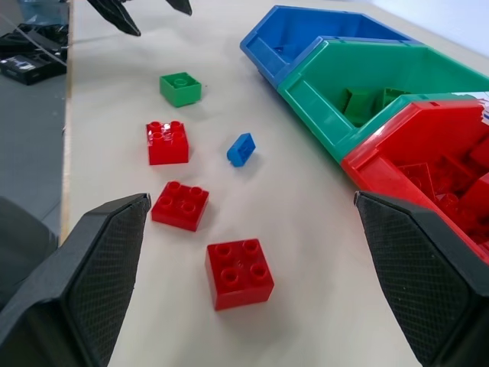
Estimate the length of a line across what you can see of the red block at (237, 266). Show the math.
Real span ≈ 3.4 cm
Opposite edges: (233, 242), (245, 304)
Span in pixels = √((245 - 233)² + (304 - 242)²) = 63 px
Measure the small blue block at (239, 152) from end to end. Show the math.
Real span ≈ 2.8 cm
Opposite edges: (231, 163), (251, 138)
Span in pixels = √((251 - 231)² + (163 - 138)²) = 32 px
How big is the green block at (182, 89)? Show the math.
Real span ≈ 4.1 cm
Opposite edges: (161, 93), (201, 86)
Span in pixels = √((201 - 161)² + (93 - 86)²) = 41 px
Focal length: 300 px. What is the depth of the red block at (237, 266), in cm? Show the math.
Distance = focal length × real span / span in pixels = 300 × 3.4 / 63 = 16.2 cm
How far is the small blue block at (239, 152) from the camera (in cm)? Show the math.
Distance = focal length × real span / span in pixels = 300 × 2.8 / 32 = 26.2 cm
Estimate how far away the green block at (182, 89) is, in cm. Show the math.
Distance = focal length × real span / span in pixels = 300 × 4.1 / 41 = 30.0 cm
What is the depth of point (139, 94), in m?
0.310
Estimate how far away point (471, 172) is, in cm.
23.7
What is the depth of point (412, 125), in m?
0.213
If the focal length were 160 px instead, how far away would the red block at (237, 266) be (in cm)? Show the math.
Distance = focal length × real span / span in pixels = 160 × 3.4 / 63 = 8.6 cm
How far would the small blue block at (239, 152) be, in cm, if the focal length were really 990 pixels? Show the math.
Distance = focal length × real span / span in pixels = 990 × 2.8 / 32 = 86.6 cm
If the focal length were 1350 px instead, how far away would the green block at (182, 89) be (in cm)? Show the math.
Distance = focal length × real span / span in pixels = 1350 × 4.1 / 41 = 135.0 cm
